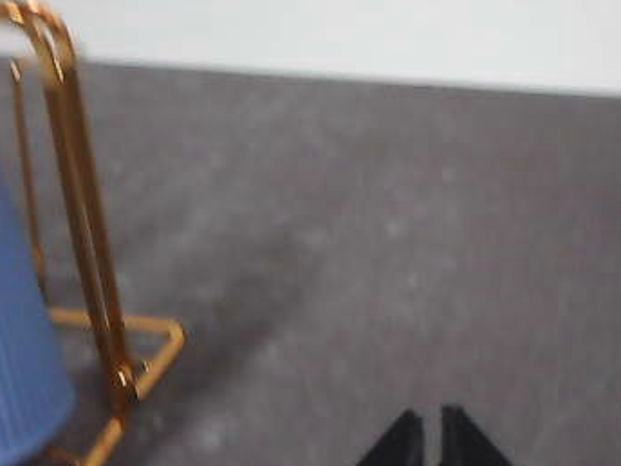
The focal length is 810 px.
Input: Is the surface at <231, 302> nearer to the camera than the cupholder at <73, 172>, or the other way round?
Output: the cupholder at <73, 172>
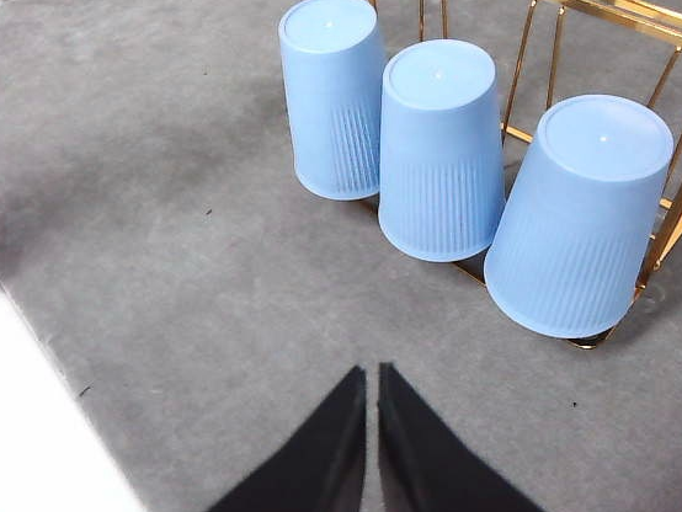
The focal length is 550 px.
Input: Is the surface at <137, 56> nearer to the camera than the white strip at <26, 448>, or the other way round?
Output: the white strip at <26, 448>
